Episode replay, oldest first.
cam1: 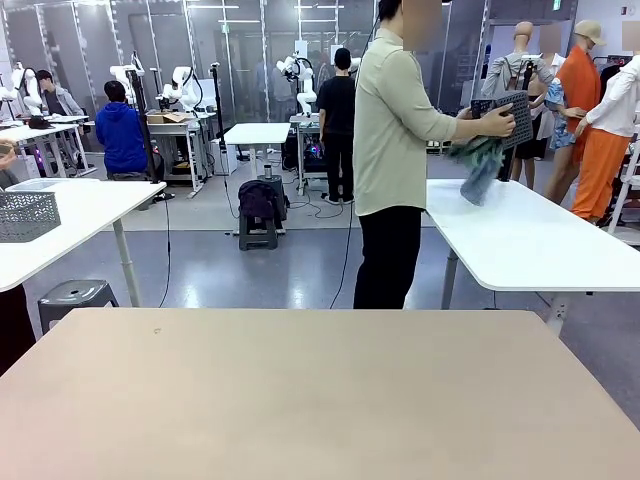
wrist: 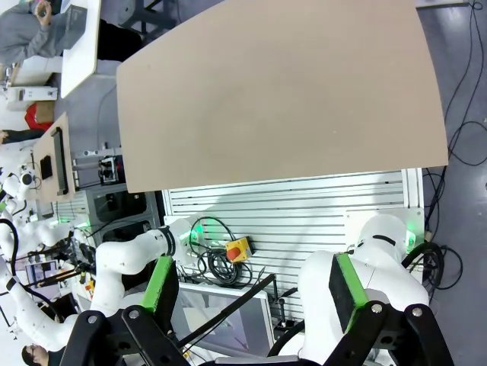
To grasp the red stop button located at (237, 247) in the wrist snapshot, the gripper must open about 88 millimeters.
